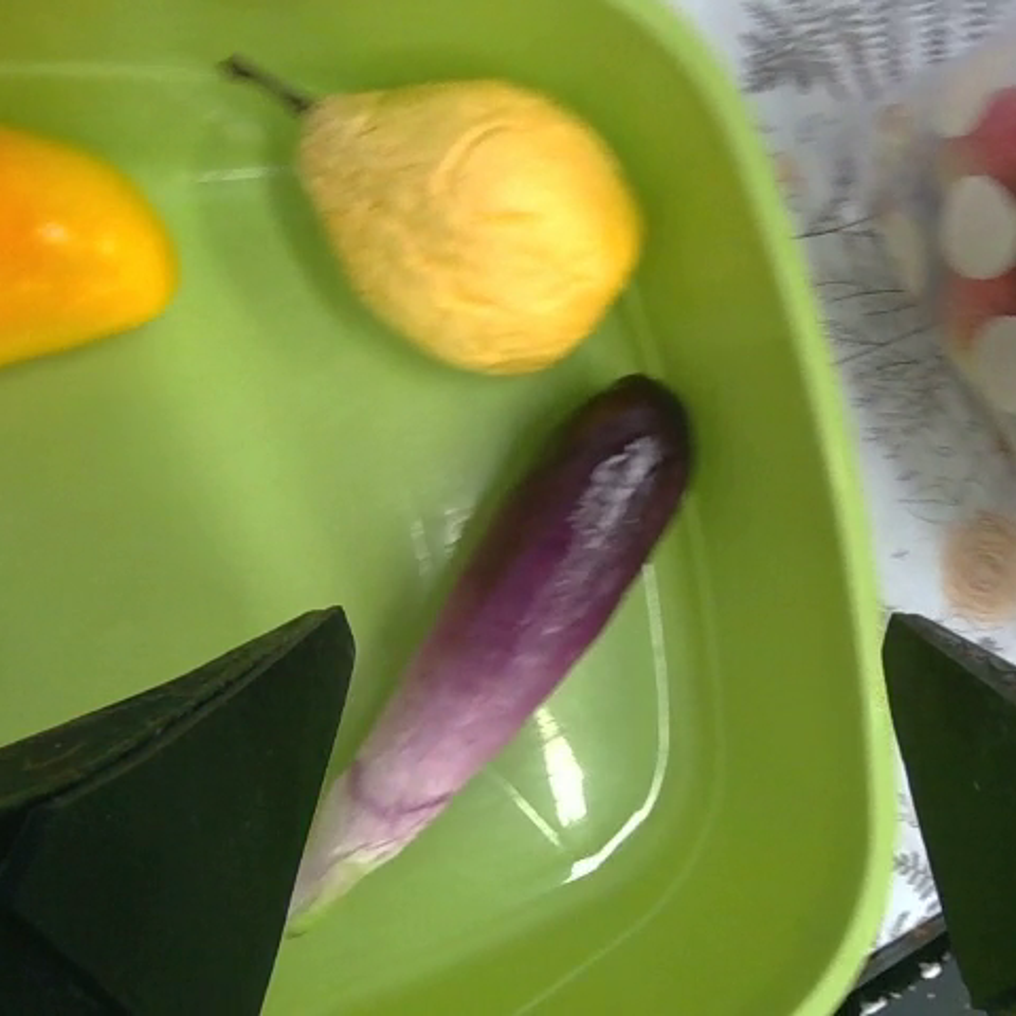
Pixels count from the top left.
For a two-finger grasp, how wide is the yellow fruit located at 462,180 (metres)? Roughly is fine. 0.07m.
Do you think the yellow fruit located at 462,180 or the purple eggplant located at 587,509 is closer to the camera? The yellow fruit.
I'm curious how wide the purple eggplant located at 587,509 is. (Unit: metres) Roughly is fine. 0.04m.
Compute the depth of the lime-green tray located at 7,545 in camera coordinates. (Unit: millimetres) 234mm.
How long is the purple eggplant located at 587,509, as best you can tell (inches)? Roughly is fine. 6in.
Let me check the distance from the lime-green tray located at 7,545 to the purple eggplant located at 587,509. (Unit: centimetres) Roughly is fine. 15cm.
